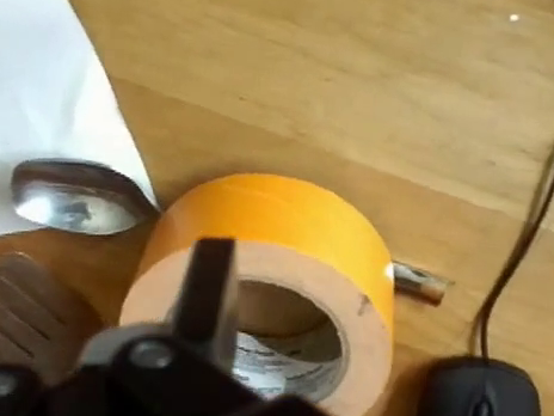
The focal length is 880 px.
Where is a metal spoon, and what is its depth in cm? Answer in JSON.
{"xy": [71, 195], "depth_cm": 40.3}
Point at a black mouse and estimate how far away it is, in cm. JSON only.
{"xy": [479, 404], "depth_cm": 41.2}
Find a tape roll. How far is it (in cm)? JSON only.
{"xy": [314, 261], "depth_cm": 34.5}
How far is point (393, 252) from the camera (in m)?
0.41
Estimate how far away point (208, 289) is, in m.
0.14
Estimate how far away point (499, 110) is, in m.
0.38
